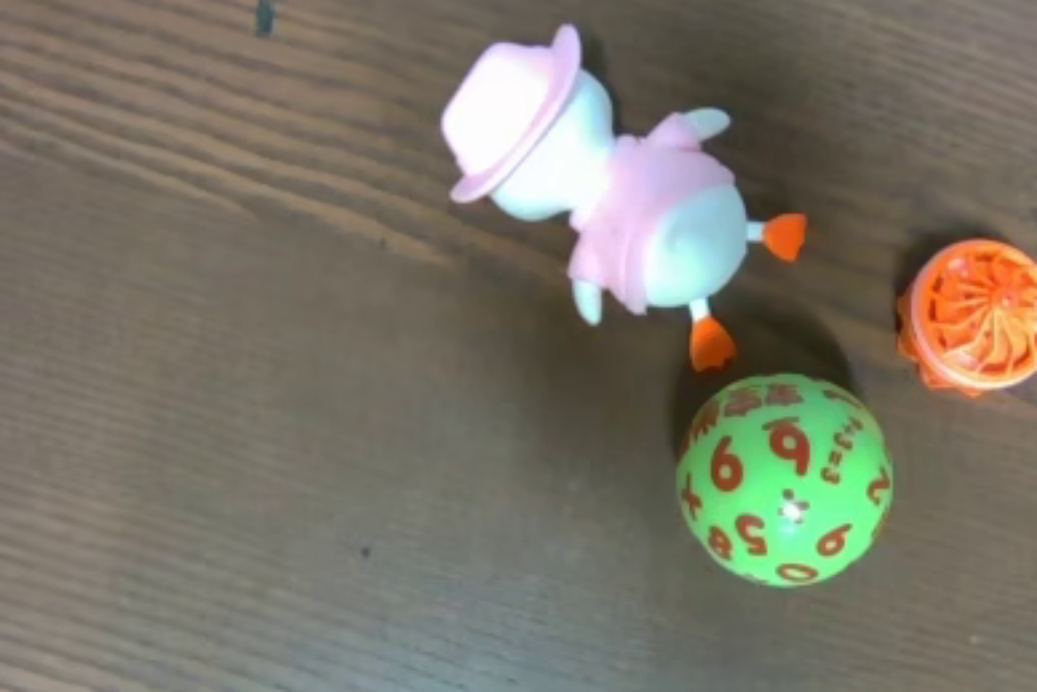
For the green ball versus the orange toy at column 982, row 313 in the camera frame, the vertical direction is down.
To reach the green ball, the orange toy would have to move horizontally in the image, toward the left.
